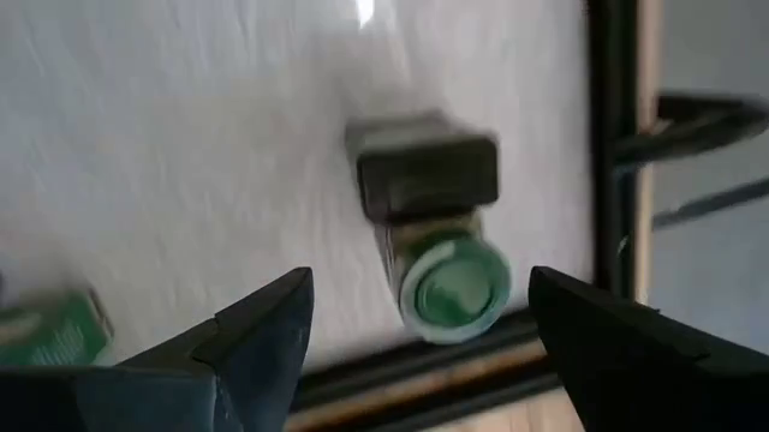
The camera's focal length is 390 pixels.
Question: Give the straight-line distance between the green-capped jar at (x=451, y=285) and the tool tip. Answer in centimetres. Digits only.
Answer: 4

